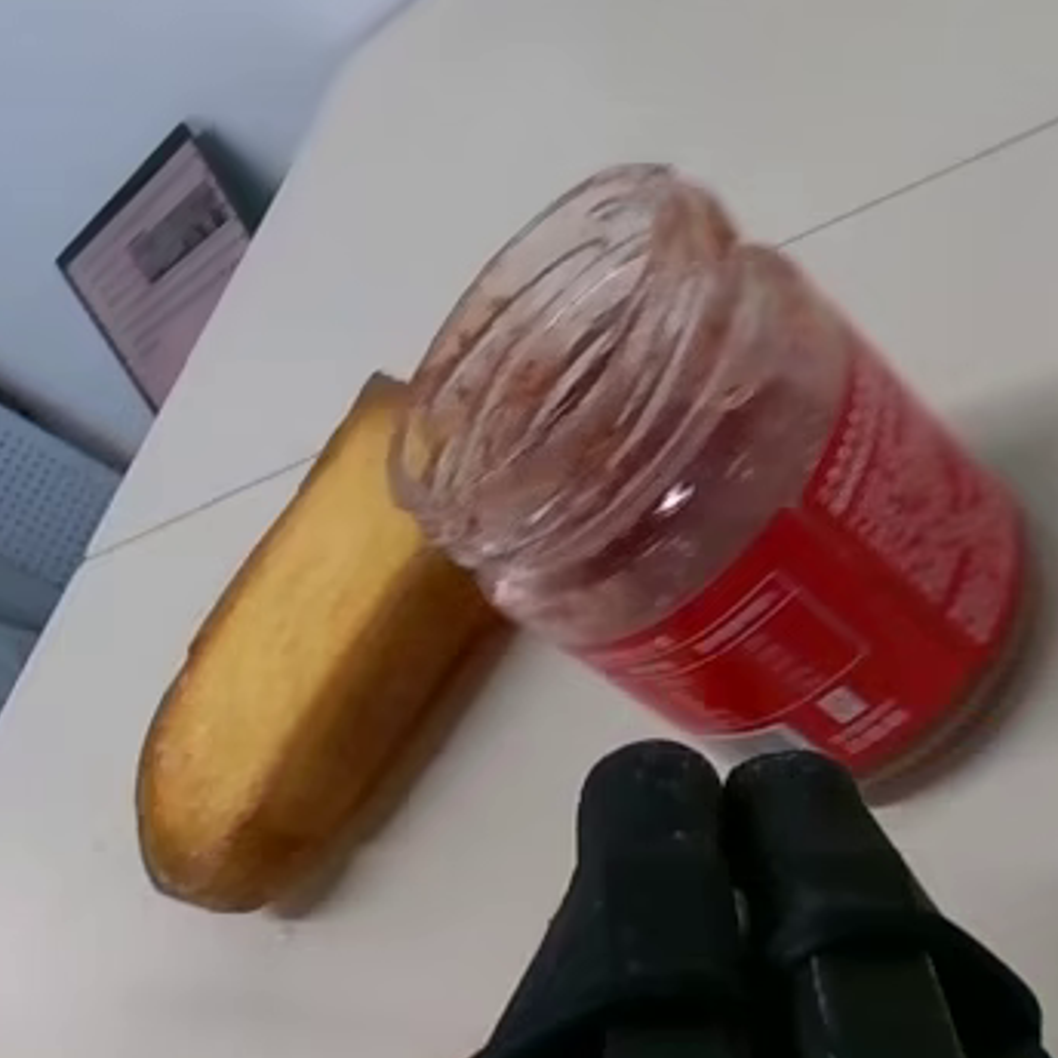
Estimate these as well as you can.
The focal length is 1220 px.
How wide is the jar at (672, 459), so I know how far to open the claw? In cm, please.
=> Roughly 5.7 centimeters.
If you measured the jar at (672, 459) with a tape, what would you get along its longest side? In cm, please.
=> It's about 9.4 centimeters long.
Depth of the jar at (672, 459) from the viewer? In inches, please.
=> 5.8 inches from the camera.
